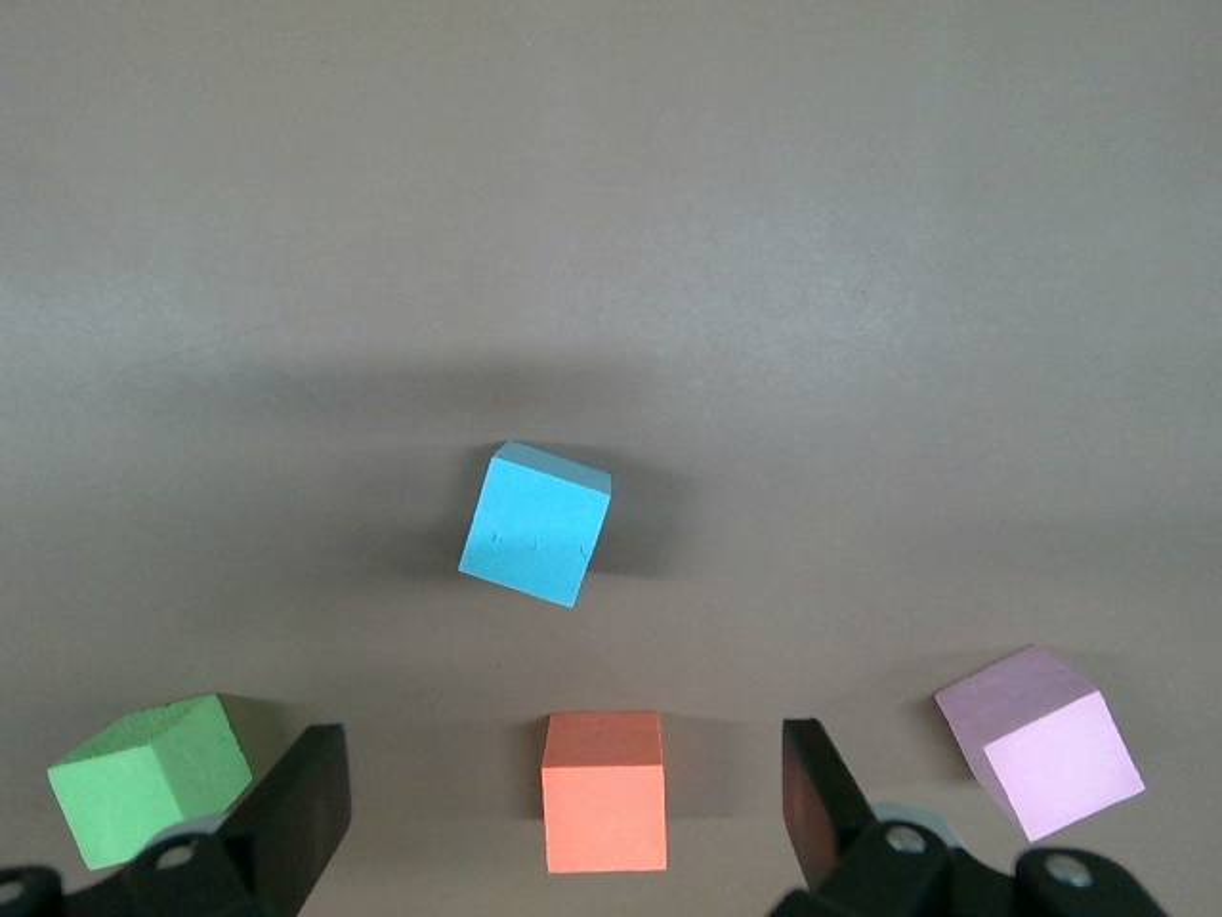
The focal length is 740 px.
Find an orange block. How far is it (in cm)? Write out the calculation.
Position in the image: (606, 788)
Opposite edges: (543, 794), (665, 791)
Size in the image = √((665 - 543)² + (794 - 791)²) = 122 px
True size ≈ 6.2 cm
Depth = focal length × true size / size in the image = 740 × 6.2 / 122 = 37.6 cm
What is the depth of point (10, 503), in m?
0.42
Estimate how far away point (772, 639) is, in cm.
41.6
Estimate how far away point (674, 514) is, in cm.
40.7
